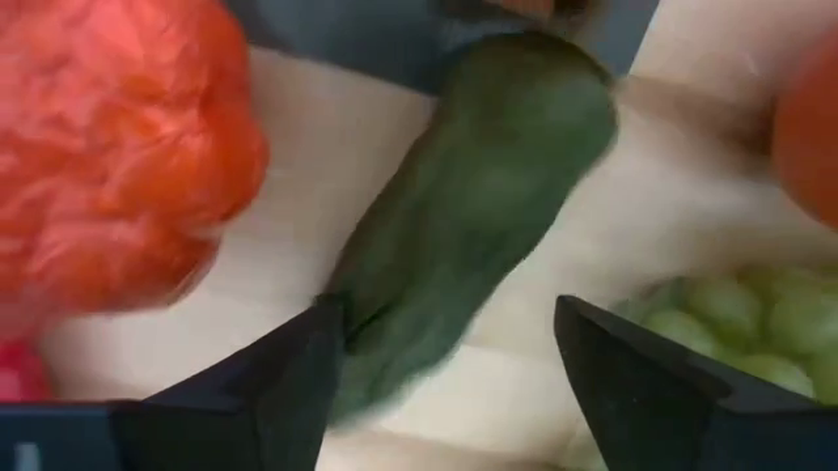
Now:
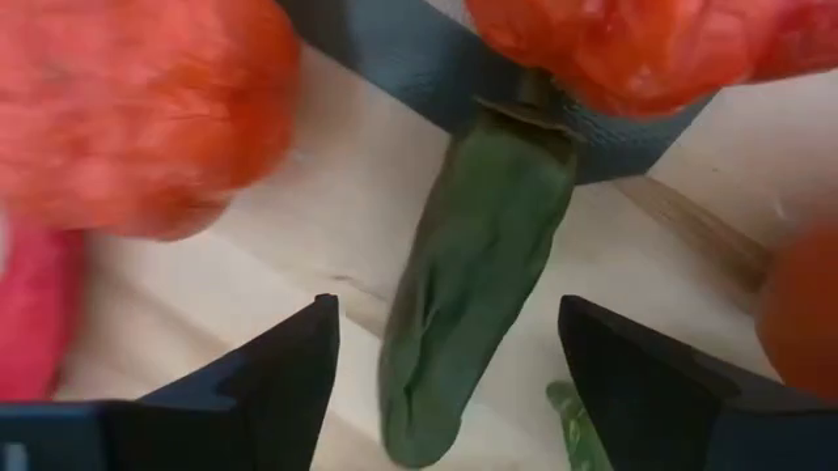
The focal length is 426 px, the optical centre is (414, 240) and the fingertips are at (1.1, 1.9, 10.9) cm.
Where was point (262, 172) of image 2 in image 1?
[249, 194]
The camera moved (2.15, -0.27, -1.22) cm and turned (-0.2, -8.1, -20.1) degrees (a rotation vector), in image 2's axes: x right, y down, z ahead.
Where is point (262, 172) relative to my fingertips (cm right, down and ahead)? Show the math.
Match in image 1: (249, 194)
Lens distortion: small
With the camera's turn undone = (249, 194) rotated by (0.2, 8.1, 20.1) degrees = (339, 153)
Shift in x = 339 - 262 = 77 px
Pixels from centre = 339 - 414 = -75 px
Depth = (focal length * move right - pixels from centre * move ahead) / shift = (426 * 2.15 - (-75) * (-1.22)) / 77 = (915.9 - 91.5) / 77 = 824.4 / 77 = 10.7 cm
Right of the camera = (x - centre x) * depth / focal length = (262 - 414) * 10.7 / 426 = -3.8 cm
Down from the camera = (y - centre y) * depth / focal length = (172 - 240) * 10.7 / 426 = -1.7 cm
From the fingertips = (right, down, depth) - fingertips = (-3.8, -1.7, 10.7) - (1.1, 1.9, 10.9) = (-4.9, -3.6, -0.2) cm
Would closing now pinch that exact spot? no
